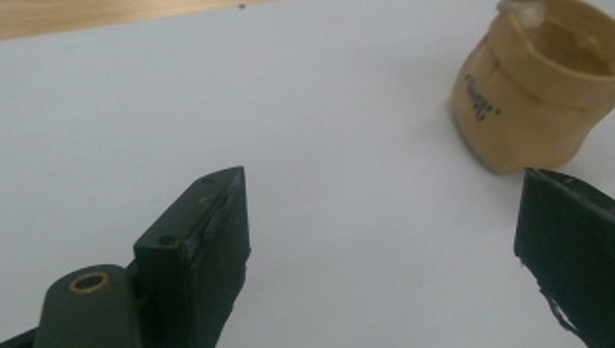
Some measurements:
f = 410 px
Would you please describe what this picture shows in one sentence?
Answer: Two dark gripper fingers are held over a pale surface, with a tan cup-like container at the upper right.
How much distance lies between the spot at (x=170, y=18) and the tan cup near (x=547, y=90), point to point? Use m. Number only.
Answer: 0.257
So how far away from us is the tan cup near (x=547, y=90) in this picture? Use m. Number only.
Answer: 0.190
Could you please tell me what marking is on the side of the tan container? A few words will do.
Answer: Small dark lettering
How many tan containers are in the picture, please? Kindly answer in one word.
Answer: One
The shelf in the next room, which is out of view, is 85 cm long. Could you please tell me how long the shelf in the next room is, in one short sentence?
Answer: The shelf in the next room is 85 cm long.
Give me the range from the camera to the spot at (x=170, y=18). Use m. Number only.
Answer: 0.313
